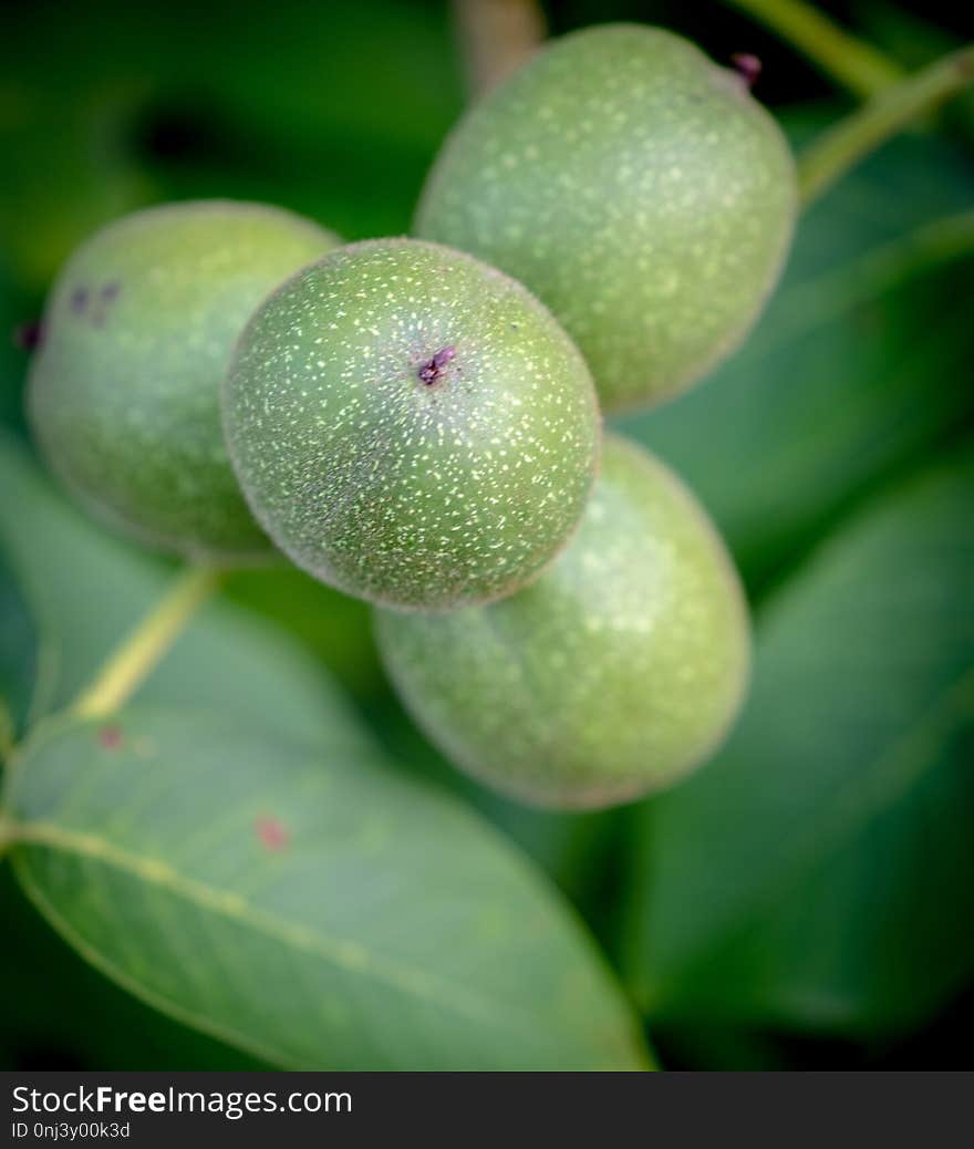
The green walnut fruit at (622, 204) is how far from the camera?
The camera is 0.223 m from the green walnut fruit at (622, 204).
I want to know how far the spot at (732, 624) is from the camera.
Around 0.242 m.
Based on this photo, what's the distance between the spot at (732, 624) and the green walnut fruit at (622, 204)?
About 0.052 m apart.
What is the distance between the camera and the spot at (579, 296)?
Roughly 0.225 m.
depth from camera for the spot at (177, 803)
Its depth is about 0.243 m.
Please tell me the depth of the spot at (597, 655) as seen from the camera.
It's 0.231 m away.
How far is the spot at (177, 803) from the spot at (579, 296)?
approx 0.076 m
